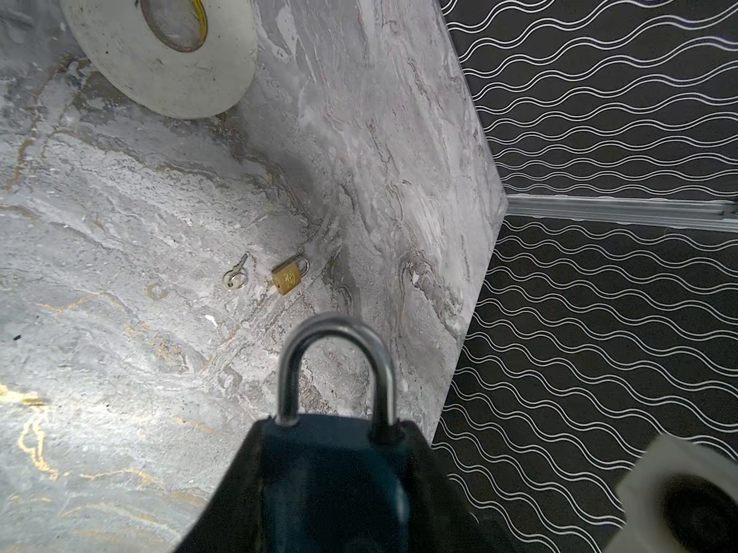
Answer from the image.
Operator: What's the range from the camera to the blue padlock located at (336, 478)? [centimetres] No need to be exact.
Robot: 7 cm
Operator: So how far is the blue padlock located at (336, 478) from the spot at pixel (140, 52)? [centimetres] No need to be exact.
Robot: 24 cm
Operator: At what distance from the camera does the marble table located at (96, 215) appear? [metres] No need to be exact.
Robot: 0.18 m
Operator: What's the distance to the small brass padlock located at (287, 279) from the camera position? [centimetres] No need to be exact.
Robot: 30 cm
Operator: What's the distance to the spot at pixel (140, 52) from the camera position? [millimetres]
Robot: 173 mm
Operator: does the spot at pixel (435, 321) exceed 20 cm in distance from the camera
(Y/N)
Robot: Y
